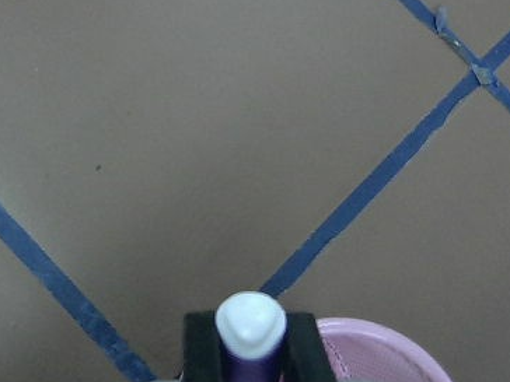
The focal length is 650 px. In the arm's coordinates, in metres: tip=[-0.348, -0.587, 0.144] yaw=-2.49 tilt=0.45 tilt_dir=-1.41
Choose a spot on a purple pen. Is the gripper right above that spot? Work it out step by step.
Purple pen: at (248, 316)
Going straight down, the gripper lands at: (249, 352)
Offset right in the picture ≈ -0.006 m
Offset up in the picture ≈ 0.009 m
Picture right, in the arm's axes = (cos(yaw), sin(yaw)) = (cos(-2.49), sin(-2.49)) = (-0.795, -0.606)
Picture up, in the arm's axes = (-sin(yaw), cos(yaw)) = (0.606, -0.795)
Move = offset right · picture right + offset up · picture up = -0.006 · (-0.795, -0.606) + 0.009 · (0.606, -0.795) = (0.010, -0.004) m
Goal = tip + move = (-0.348, -0.587) + (0.010, -0.004) = (-0.338, -0.591) m
Length of the move = √(0.010² + (-0.004)²) = 0.011 m
Lined up (within 0.02 m)? 0.011 < 0.02, so yes
